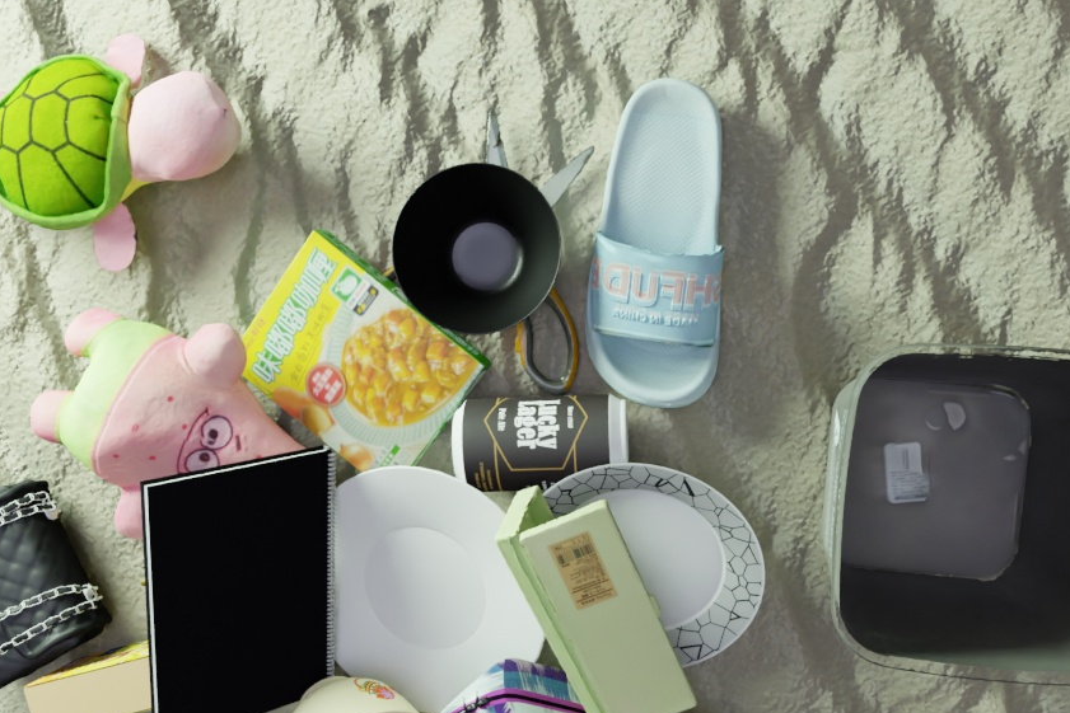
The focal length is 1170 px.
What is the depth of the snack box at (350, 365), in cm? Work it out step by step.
Edges: (271, 291), (442, 428)
Actual size ≈ 17.0 cm
Size in the image = √((442 - 271)² + (428 - 291)²) = 219 px
Distance from the camera = focal length · actual size / size in the image = 1170 · 17.0 / 219 = 90.8 cm
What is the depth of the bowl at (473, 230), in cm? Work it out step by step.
Edges: (474, 162), (474, 335)
Actual size ≈ 12.9 cm
Size in the image = 335 - 162 = 173 px
Distance from the camera = focal length · actual size / size in the image = 1170 · 12.9 / 173 = 87.2 cm
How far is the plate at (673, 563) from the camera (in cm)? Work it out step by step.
Edges: (576, 472), (726, 649)
Actual size ≈ 17.6 cm
Size in the image = √((726 - 576)² + (649 - 472)²) = 232 px
Distance from the camera = focal length · actual size / size in the image = 1170 · 17.6 / 232 = 88.8 cm
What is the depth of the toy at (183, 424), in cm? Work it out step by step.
Edges: (31, 409), (302, 449)
Actual size ≈ 21.2 cm
Size in the image = √((302 - 31)² + (449 - 409)²) = 274 px
Distance from the camera = focal length · actual size / size in the image = 1170 · 21.2 / 274 = 90.5 cm
